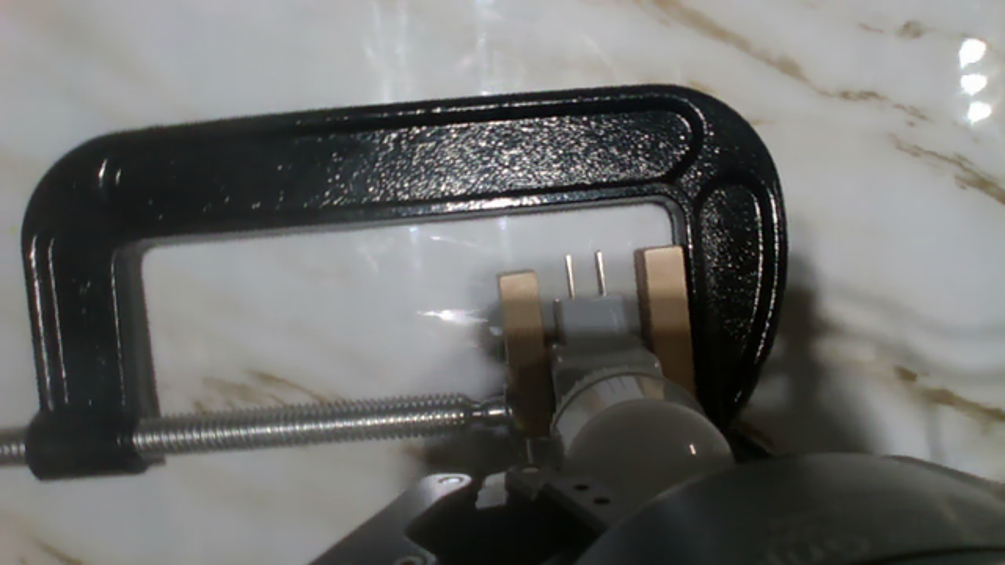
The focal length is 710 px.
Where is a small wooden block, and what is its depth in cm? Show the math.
Position in the image: (661, 272)
Opposite edges: (643, 323), (688, 320)
Span in the image = sqrt((688 - 643)**2 + (323 - 320)**2) = 45 px
Real span ~ 1.7 cm
Distance = focal length * real span / span in the image = 710 * 1.7 / 45 = 26.8 cm
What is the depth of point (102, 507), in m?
0.296
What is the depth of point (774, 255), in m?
0.284
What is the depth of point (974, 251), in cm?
30.0
